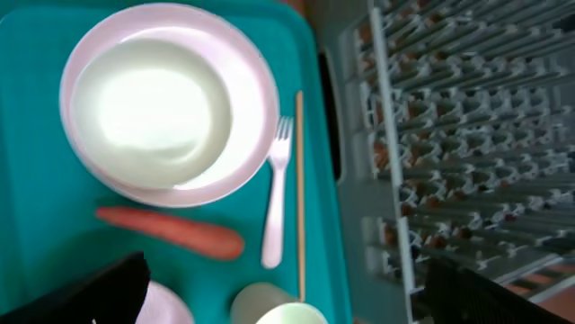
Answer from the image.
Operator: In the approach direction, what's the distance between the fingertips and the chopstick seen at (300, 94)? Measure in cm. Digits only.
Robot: 26.0
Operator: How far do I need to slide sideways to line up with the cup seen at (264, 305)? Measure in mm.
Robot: 19 to the left
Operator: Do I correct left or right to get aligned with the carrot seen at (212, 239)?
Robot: left
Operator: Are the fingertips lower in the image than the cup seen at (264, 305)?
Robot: Nope.
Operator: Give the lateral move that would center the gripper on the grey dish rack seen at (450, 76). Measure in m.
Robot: 0.177 to the right
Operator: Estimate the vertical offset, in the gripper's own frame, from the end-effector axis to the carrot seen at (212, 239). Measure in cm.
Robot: 10.7 down
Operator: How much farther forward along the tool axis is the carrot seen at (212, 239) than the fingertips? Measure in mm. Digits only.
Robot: 136
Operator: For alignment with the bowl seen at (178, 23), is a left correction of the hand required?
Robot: Yep.
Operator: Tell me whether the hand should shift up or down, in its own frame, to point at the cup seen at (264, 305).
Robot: down
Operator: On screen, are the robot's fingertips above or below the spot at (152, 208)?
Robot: Below.
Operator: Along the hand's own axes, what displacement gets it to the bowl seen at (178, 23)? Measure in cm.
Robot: 10.2 to the left, 6.9 up, 22.8 forward
